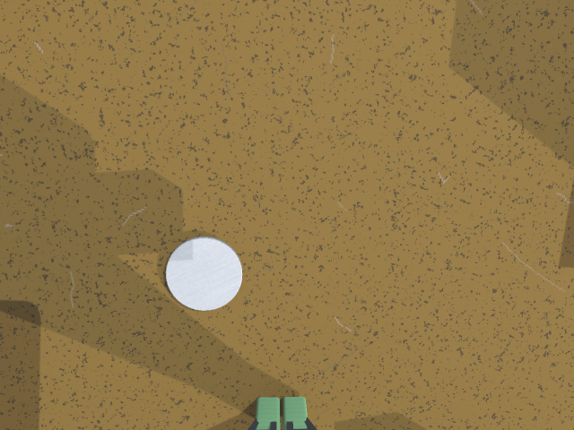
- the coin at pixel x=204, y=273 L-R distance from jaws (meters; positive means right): -0.021
